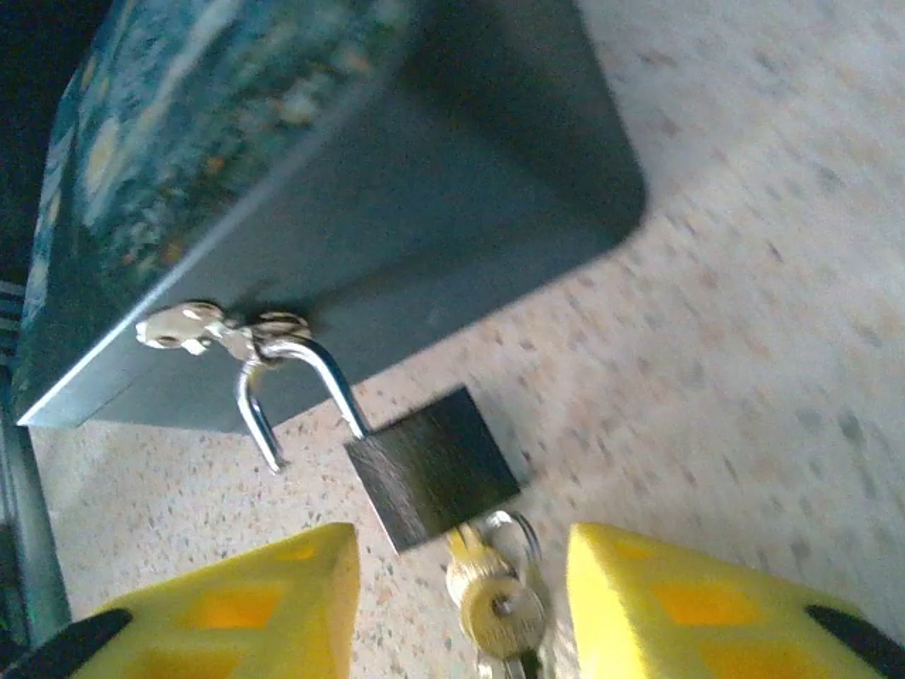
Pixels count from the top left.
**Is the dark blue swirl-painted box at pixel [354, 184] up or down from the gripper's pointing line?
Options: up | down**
up

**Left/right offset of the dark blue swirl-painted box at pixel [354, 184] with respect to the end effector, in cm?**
1.8 cm to the left

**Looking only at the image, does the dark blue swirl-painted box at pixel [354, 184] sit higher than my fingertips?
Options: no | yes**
yes

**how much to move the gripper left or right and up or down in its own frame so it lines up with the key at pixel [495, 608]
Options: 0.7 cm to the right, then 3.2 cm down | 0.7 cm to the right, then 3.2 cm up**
0.7 cm to the right, then 3.2 cm down

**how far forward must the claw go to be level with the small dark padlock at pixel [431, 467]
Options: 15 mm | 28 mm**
28 mm

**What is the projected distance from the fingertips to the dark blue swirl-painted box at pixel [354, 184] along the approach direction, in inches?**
0.9 in

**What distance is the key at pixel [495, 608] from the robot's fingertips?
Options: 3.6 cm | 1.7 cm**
3.6 cm

